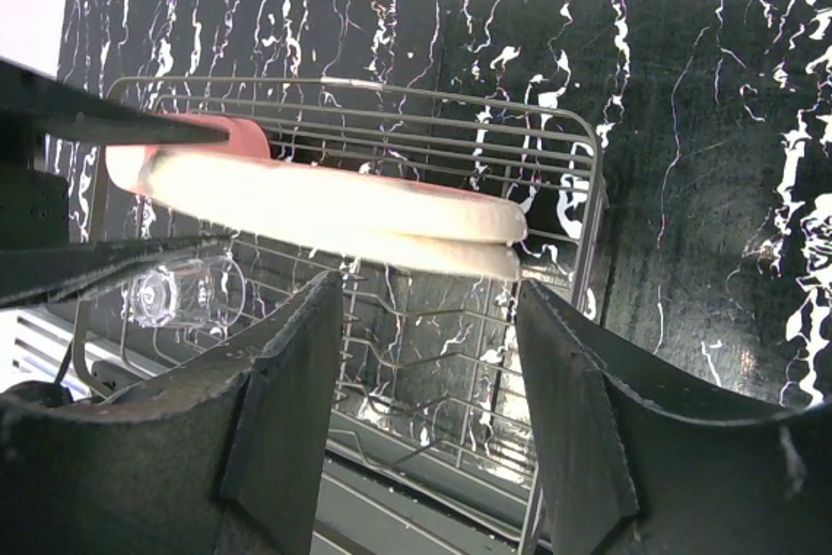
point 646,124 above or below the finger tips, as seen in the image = above
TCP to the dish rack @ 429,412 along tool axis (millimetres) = 76
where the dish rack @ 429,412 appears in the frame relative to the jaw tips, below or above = below
